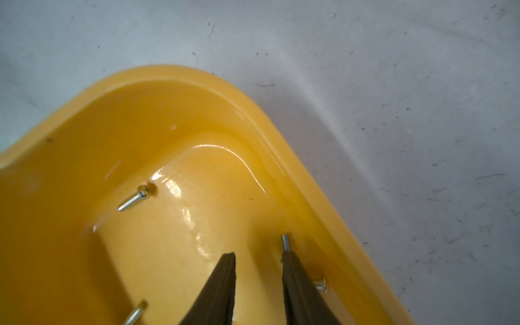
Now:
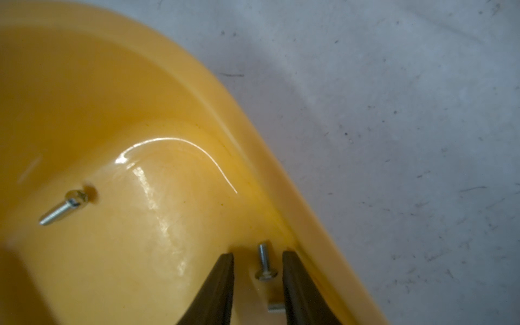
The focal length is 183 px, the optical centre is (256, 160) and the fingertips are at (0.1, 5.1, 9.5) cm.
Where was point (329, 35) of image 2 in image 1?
[345, 48]
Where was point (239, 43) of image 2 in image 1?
[270, 60]
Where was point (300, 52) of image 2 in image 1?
[320, 64]
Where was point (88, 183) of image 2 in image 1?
[151, 181]
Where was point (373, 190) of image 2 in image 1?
[391, 177]
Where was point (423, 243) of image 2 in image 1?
[443, 226]
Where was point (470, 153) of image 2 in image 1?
[485, 143]
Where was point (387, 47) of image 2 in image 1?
[397, 54]
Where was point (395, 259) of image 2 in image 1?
[415, 240]
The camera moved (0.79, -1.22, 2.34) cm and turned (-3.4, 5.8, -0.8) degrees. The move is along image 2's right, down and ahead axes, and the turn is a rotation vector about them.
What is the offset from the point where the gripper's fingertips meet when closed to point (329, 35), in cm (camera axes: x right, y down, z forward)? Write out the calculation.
Match in image 1: (345, 48)
Lens distortion: small
With the camera's turn undone = (345, 48) rotated by (3.4, -5.8, 0.8) degrees = (328, 39)
Shift in y = 39 − 35 = 4 px, too small to triangulate
Depth ≈ 10.9 cm
Right of the camera ≈ 4.4 cm
Down from the camera ≈ -6.9 cm
From the fingertips = (right, down, depth) − fingertips = (4.4, -6.9, 10.9) − (0.1, 5.1, 9.5) = (4.3, -12.0, 1.4) cm
Would closing now pinch that exact spot? no
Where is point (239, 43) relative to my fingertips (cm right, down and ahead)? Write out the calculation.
Match in image 1: (270, 60)
Lens distortion: small
With the camera's turn undone = (270, 60) rotated by (3.4, -5.8, 0.8) degrees = (253, 46)
Shift in x = 253 − 239 = 14 px
Pixels from centre = 253 − 256 = -3 px
Depth = (focal length × move right − pixels from centre × move ahead) / shift = (183 × 0.79 − (-3) × 2.34) / 14 = (144.57 − (-7.02)) / 14 = 151.59 / 14 = 10.8 cm
Right of the camera ≈ -1.0 cm
Down from the camera ≈ -6.4 cm
From the fingertips = (right, down, depth) − fingertips = (-1.0, -6.4, 10.8) − (0.1, 5.1, 9.5) = (-1.1, -11.5, 1.3) cm
Would closing now pinch that exact spot? no
